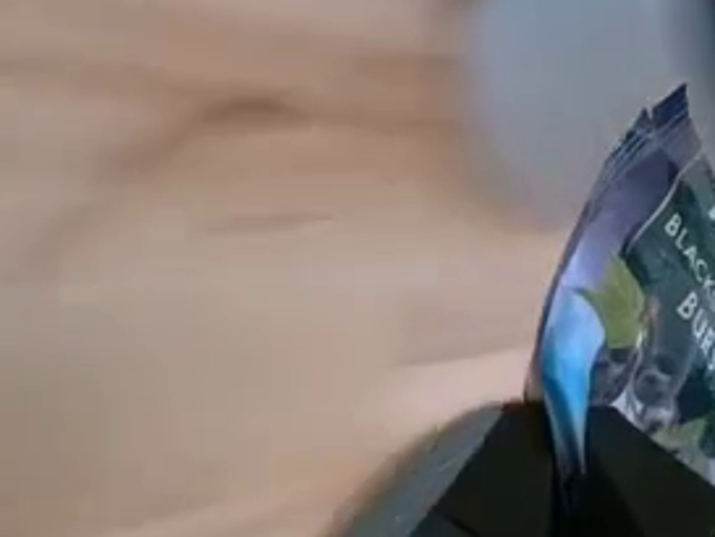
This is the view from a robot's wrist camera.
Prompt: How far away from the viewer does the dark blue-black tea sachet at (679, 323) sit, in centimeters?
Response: 11 cm

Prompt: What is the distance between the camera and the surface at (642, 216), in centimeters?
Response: 11 cm

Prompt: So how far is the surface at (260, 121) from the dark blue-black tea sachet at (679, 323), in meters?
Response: 0.12 m

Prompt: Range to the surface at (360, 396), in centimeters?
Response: 22 cm

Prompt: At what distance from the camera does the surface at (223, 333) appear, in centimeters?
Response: 19 cm

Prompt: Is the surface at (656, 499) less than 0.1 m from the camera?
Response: Yes

